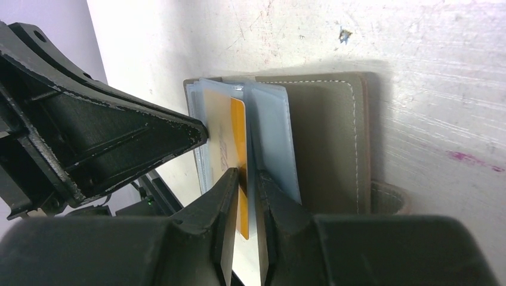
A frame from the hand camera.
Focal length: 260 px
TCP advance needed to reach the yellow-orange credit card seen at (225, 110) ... 2.8 cm
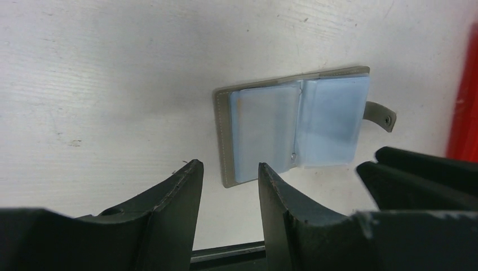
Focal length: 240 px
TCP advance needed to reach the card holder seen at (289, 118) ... 8.6 cm
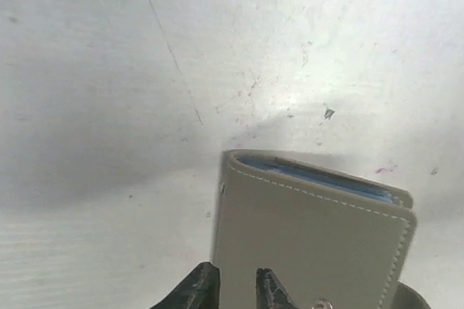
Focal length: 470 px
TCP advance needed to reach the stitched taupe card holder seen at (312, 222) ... 3.1 cm
